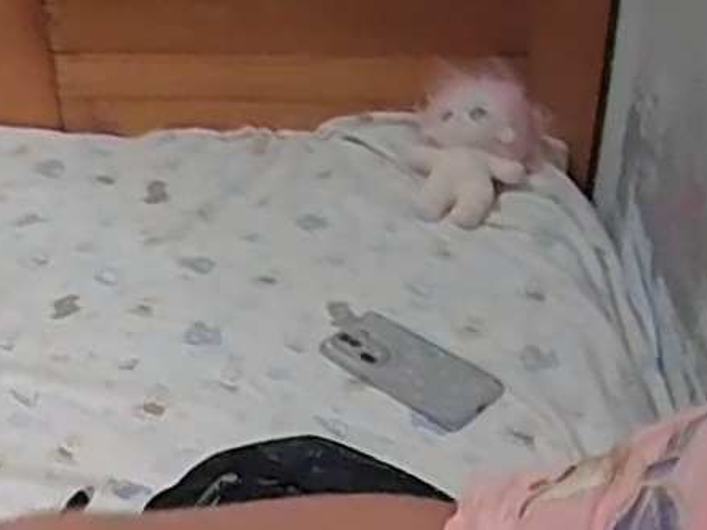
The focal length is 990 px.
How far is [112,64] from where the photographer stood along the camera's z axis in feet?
4.44

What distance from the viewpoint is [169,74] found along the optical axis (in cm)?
135.9

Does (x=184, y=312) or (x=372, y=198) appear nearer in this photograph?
(x=184, y=312)

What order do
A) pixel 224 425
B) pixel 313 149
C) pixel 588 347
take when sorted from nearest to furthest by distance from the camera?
pixel 224 425 → pixel 588 347 → pixel 313 149

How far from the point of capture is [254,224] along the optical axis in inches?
45.22

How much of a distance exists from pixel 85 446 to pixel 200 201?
425mm

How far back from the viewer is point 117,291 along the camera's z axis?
1.04 meters

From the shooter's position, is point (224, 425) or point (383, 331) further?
point (383, 331)

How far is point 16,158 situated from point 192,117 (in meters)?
0.24

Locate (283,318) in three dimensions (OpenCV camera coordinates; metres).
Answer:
(-0.071, 0.054, 1.009)

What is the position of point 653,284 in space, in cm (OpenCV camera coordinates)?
(32.7, 2.2, 107.0)

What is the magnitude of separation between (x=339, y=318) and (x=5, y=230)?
0.43 m

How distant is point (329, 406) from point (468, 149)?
0.47m

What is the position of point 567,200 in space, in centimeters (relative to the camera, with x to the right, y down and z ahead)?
(27.6, -8.4, 127.1)

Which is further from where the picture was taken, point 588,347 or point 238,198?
point 238,198

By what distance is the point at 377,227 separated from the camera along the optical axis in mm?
1158

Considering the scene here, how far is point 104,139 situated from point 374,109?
372 millimetres

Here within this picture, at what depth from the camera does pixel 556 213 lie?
1227mm

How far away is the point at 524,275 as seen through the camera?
106.4 cm

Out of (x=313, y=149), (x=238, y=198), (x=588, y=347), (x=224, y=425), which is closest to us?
(x=224, y=425)

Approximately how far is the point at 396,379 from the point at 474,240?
10.71 inches

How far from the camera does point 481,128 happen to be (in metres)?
1.24

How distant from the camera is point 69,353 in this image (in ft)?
3.05
